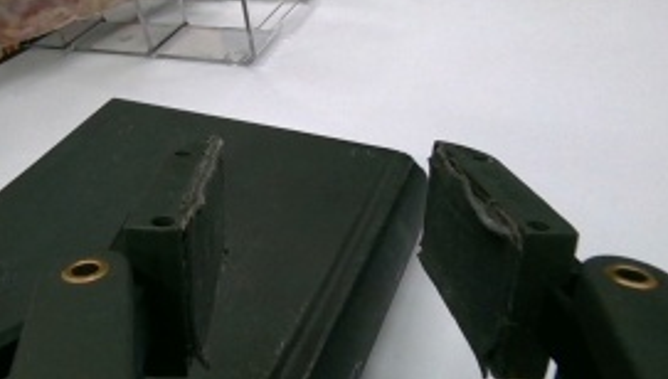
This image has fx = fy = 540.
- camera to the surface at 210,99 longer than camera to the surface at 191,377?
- yep
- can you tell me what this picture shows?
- two dark gripper jaws with worn pads are open over a dark flat rectangular object on a white surface, with a clear divided holder in the background.
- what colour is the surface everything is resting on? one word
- white
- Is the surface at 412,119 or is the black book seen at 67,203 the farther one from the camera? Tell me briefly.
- Looks like the surface at 412,119.
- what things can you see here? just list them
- gripper fingers, a dark flat rectangular object, a clear compartmented holder, a white surface
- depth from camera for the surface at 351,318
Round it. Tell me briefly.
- Roughly 6 inches.
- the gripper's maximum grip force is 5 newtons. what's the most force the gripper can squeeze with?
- 5 newtons
